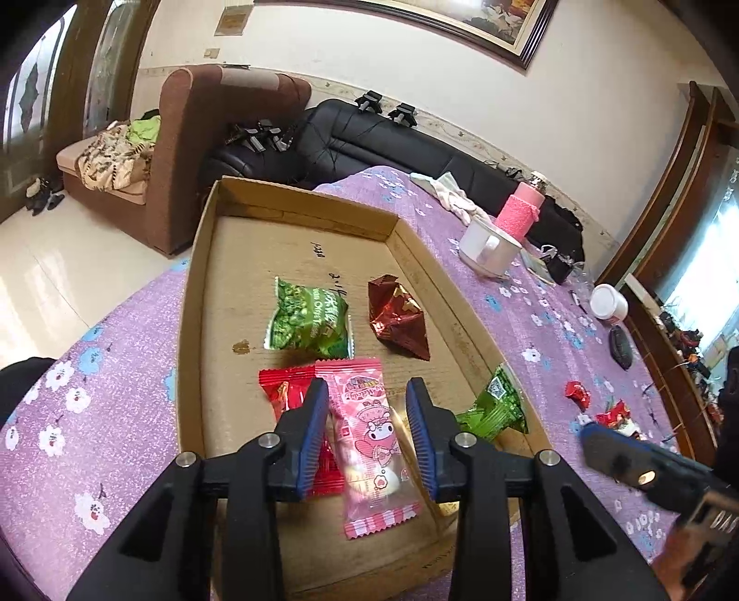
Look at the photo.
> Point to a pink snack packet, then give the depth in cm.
(369, 439), 13 cm
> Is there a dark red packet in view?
yes
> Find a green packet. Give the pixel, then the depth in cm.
(309, 319), 16 cm
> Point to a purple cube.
I'd need a view that shows the purple cube, and this one doesn't.
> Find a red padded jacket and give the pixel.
The camera can't see the red padded jacket from here.
